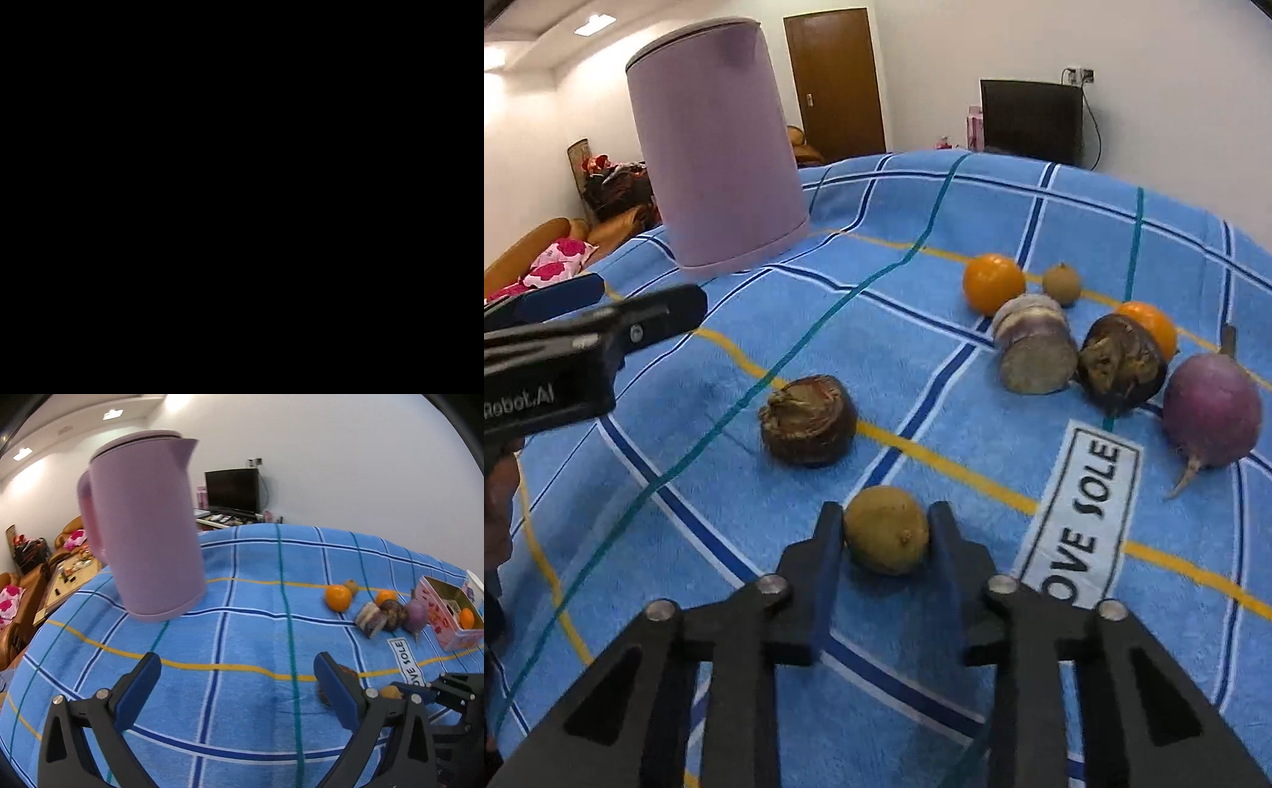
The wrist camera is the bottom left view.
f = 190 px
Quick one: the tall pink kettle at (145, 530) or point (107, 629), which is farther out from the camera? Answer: Looks like point (107, 629).
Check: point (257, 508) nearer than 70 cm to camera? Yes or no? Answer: No.
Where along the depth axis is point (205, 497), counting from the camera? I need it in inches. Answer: Roughly 77 in from the viewpoint.
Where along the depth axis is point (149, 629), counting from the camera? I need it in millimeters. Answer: Around 221 mm.
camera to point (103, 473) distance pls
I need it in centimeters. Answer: It's about 12 cm away.
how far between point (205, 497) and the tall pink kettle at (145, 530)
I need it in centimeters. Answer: Somewhere around 217 cm.
